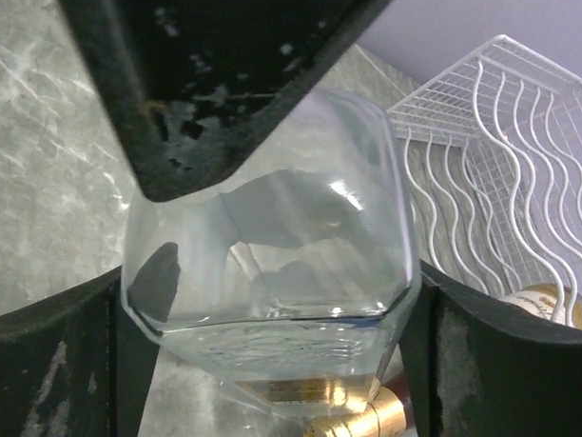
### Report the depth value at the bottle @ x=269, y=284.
It's about 9.3 cm away.

